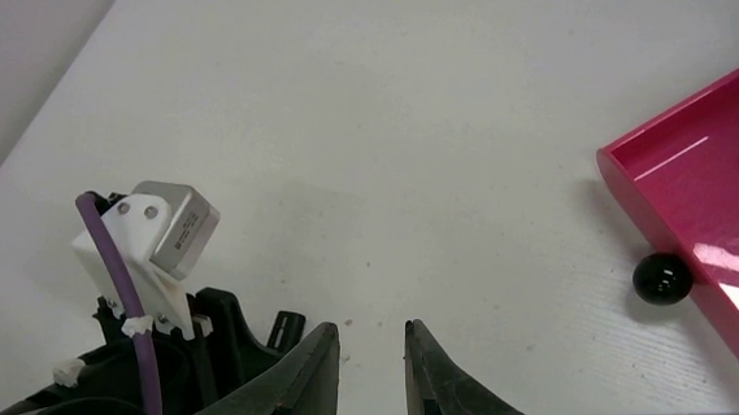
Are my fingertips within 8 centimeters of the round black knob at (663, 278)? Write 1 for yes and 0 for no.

0

